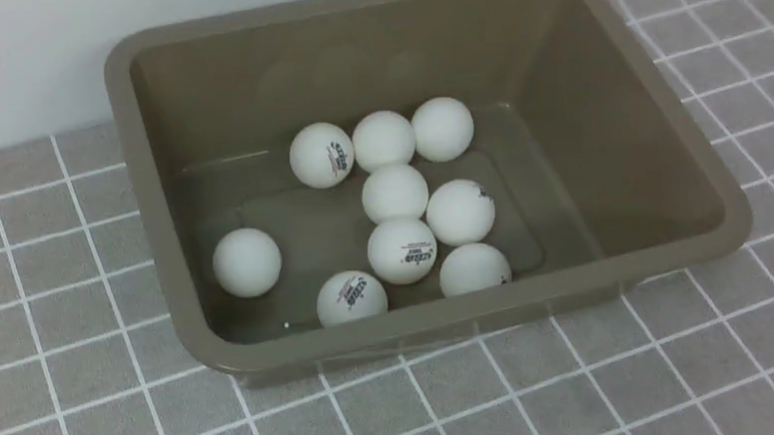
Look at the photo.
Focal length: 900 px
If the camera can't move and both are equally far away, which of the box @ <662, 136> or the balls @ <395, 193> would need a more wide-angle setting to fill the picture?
the box
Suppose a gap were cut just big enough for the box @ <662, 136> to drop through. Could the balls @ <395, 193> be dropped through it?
yes
